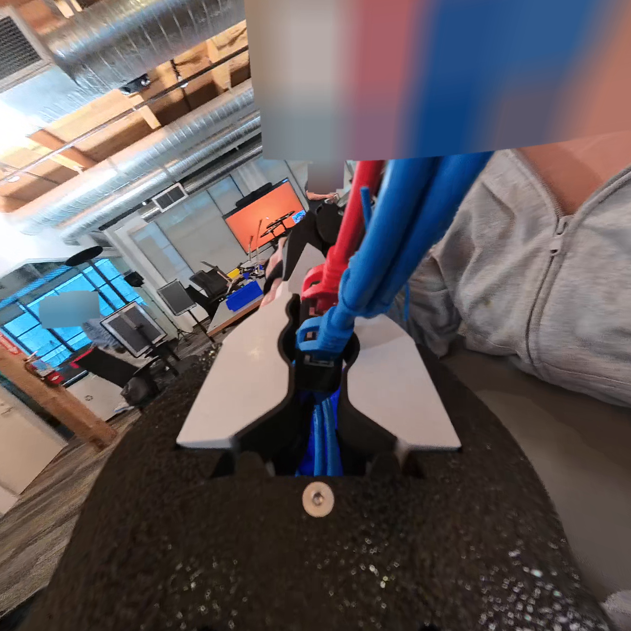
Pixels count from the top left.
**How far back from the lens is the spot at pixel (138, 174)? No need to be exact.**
408 cm

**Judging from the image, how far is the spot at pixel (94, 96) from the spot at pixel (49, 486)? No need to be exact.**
391 cm

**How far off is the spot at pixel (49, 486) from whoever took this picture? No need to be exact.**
293 cm

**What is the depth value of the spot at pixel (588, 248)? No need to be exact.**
19 cm

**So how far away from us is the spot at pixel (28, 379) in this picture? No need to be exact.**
269 cm

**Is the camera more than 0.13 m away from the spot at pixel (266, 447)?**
No

